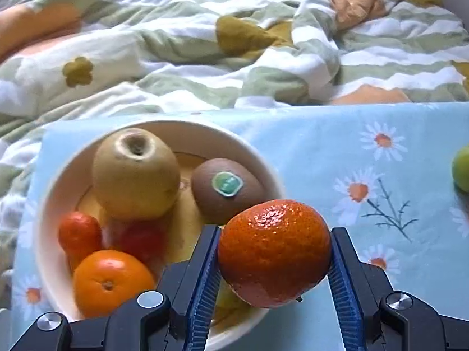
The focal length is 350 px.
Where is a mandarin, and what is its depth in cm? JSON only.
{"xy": [274, 252], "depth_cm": 9.6}
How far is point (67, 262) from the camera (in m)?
0.223
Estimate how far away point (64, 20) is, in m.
0.657
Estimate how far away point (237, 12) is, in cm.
83.0
